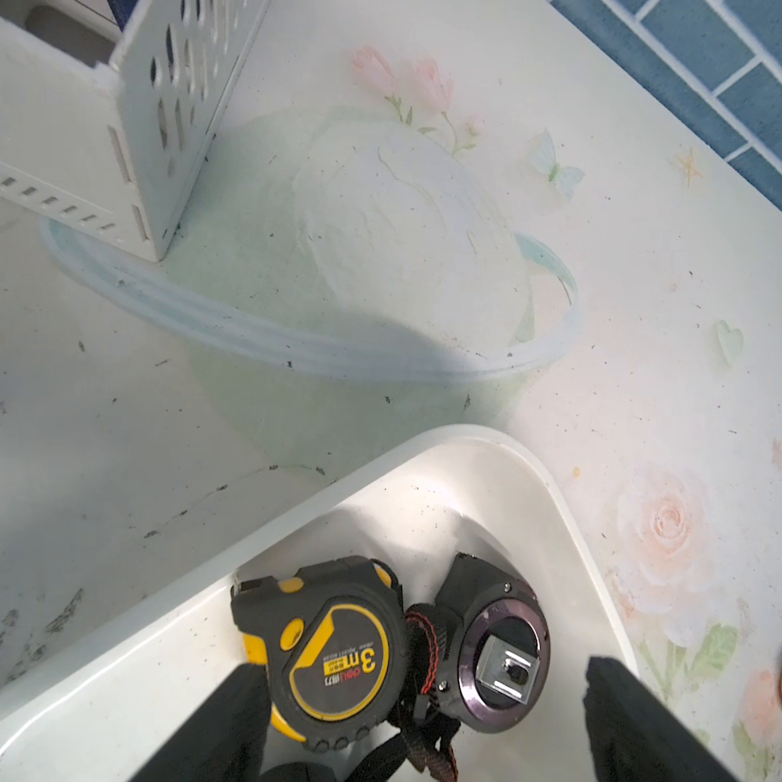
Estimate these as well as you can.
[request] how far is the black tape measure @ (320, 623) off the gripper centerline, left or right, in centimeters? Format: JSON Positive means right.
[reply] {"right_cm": -4.0}
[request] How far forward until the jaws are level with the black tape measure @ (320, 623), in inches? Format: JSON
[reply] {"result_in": 2.1}
